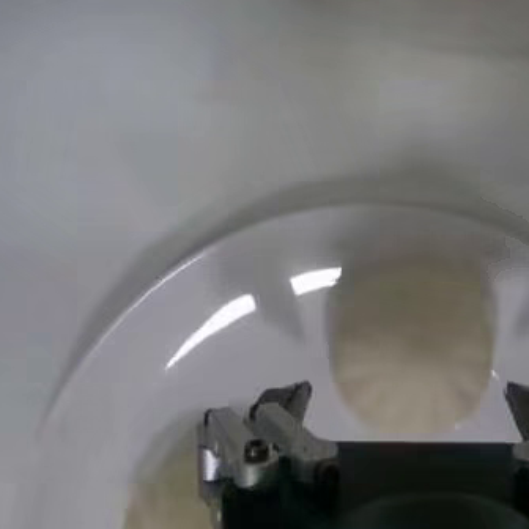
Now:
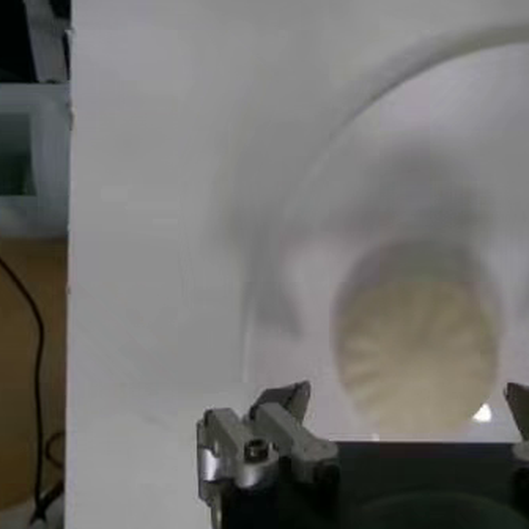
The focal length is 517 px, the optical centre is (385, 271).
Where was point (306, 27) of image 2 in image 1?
[123, 166]
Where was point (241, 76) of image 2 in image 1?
[50, 217]
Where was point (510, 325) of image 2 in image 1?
hidden
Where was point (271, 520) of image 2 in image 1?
on the gripper
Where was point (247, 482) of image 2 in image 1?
on the gripper
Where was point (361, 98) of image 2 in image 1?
[179, 244]
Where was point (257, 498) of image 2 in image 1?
on the gripper
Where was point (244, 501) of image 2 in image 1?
on the gripper
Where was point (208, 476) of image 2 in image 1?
on the gripper
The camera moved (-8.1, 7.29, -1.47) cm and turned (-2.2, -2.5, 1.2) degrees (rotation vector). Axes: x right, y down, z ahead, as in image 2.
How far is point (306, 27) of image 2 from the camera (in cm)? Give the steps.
Same point in image 1: (123, 166)
Lens distortion: small
Without the rotation = (123, 166) rotated by (2.2, 2.5, -1.2) degrees = (146, 153)
Parallax in x = 146 - 306 = -160 px
Pixels from centre = 146 - 385 = -239 px
Depth = (focal length * move right - pixels from centre * move ahead) / parallax = (517 * (-8.1) - (-239) * (-1.47)) / (-160) = (-4187.7 - 351.33) / (-160) = -4539.03 / (-160) = 28.4 cm
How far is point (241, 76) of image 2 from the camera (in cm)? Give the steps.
Same point in image 1: (50, 217)
Lens distortion: small
Without the rotation = (50, 217) rotated by (2.2, 2.5, -1.2) degrees = (79, 205)
Parallax in x = 79 - 241 = -162 px
Pixels from centre = 79 - 385 = -306 px
Depth = (focal length * move right - pixels from centre * move ahead) / parallax = (517 * (-8.1) - (-306) * (-1.47)) / (-162) = (-4187.7 - 449.82) / (-162) = -4637.52 / (-162) = 28.6 cm
